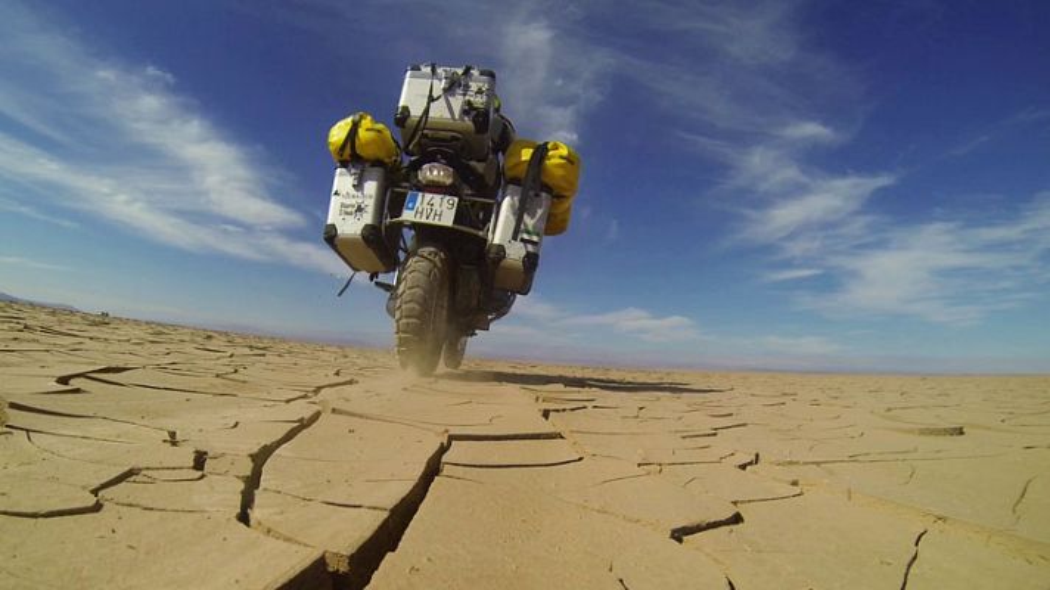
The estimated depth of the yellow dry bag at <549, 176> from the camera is 2.53 m.
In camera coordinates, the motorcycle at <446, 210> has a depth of 2.41 m.
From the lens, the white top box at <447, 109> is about 2.59 m away.
